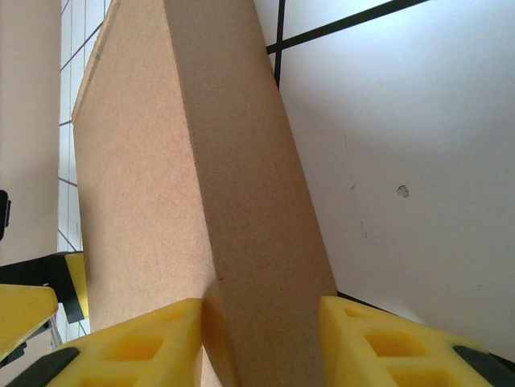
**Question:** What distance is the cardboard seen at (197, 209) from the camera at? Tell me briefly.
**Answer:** 0.093 m, roughly.

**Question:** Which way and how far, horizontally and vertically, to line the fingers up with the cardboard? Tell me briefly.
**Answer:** Shift 0.020 m to the left and 0.027 m up.

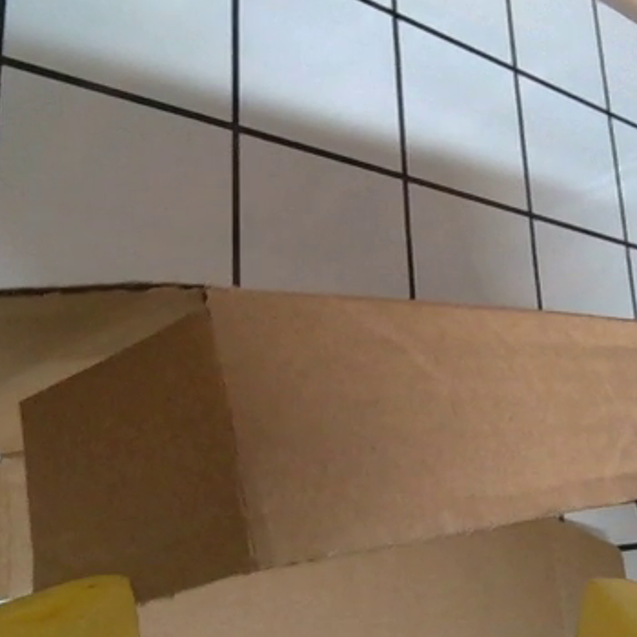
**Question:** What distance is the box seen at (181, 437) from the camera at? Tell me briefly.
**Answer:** 0.124 m, roughly.

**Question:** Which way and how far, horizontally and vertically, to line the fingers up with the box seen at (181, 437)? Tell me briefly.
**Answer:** Shift 0.030 m to the left and 0.004 m up.

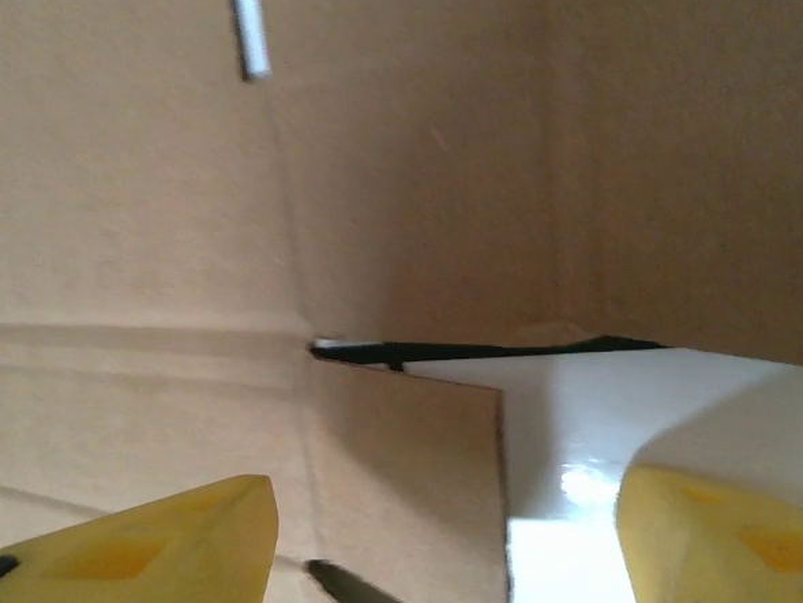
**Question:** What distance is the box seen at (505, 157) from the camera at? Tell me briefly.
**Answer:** 0.086 m, roughly.

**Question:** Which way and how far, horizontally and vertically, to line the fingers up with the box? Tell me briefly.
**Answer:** Shift 0.009 m to the right and 0.055 m up.

